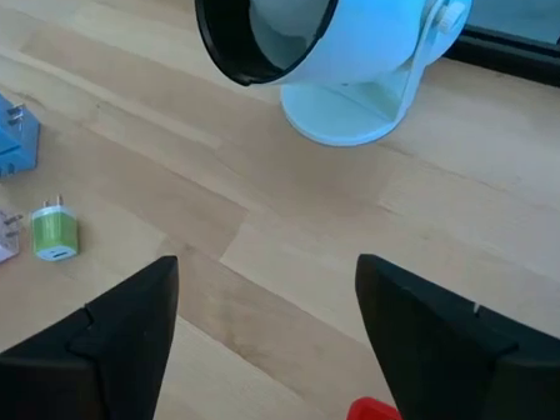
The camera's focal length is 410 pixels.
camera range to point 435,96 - 338 mm
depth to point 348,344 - 268 mm
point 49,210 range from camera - 299 mm
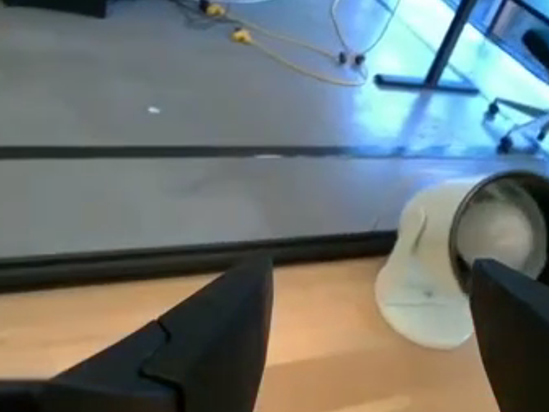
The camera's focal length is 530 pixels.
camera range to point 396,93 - 3029 mm
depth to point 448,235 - 382 mm
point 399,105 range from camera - 2925 mm
